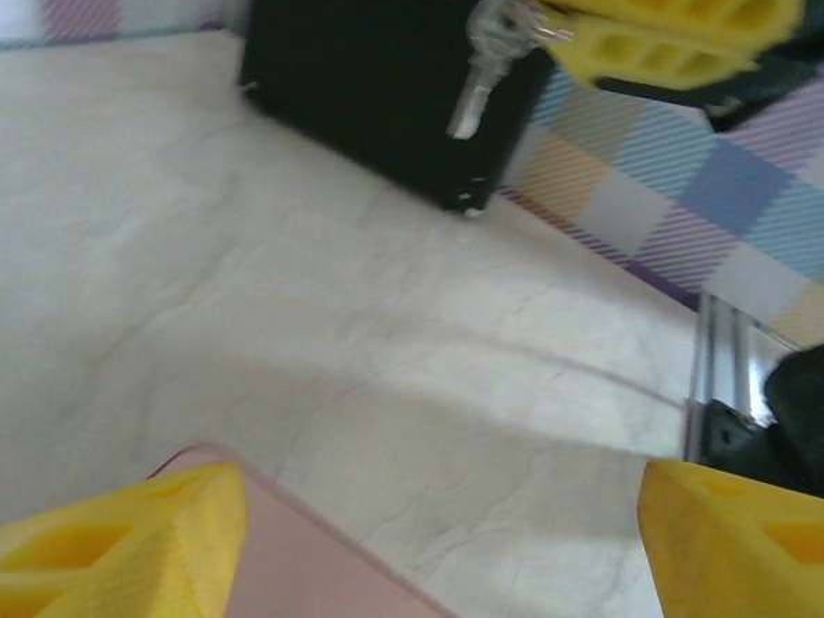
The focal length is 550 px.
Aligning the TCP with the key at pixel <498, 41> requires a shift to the right.
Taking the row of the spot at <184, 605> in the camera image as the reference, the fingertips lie above it.
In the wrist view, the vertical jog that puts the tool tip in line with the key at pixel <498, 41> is 68 mm up.
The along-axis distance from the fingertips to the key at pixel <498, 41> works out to 63 mm.
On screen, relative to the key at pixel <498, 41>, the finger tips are lower.
